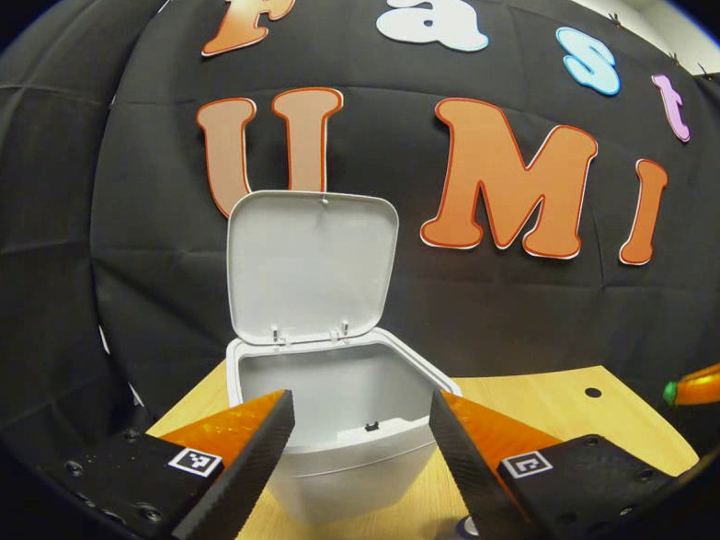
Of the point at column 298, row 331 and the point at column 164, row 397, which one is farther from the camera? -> Farther: the point at column 164, row 397
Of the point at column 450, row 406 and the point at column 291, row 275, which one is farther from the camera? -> Farther: the point at column 291, row 275
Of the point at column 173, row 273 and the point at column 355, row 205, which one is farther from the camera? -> Farther: the point at column 173, row 273
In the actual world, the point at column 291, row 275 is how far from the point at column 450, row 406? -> Roughly 26.8 cm in a straight line.
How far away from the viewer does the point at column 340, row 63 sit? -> I'd estimate 45.4 cm.
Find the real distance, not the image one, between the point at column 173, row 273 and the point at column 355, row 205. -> Around 54.8 cm, point to point.
